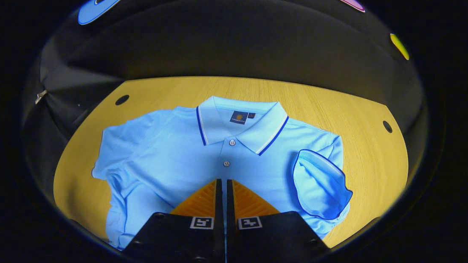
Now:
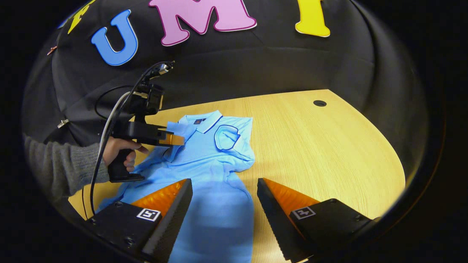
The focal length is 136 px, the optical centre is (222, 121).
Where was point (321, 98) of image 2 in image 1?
[387, 120]
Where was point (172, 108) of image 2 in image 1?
[186, 75]
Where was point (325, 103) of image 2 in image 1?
[391, 129]
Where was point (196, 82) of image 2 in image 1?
[246, 39]
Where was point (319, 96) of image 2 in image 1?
[384, 115]
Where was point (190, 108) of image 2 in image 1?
[219, 82]
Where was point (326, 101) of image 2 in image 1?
[391, 126]
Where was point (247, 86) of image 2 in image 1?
[321, 71]
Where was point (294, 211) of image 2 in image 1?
on the gripper
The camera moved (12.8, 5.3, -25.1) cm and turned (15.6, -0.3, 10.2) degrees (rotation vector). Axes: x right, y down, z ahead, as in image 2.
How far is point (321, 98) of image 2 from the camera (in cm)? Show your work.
Match in image 1: (387, 120)
Lens distortion: too large to triangulate
Estimated depth ≈ 43.8 cm
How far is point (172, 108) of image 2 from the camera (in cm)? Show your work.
Match in image 1: (186, 75)
Lens distortion: too large to triangulate
Estimated depth ≈ 64.7 cm
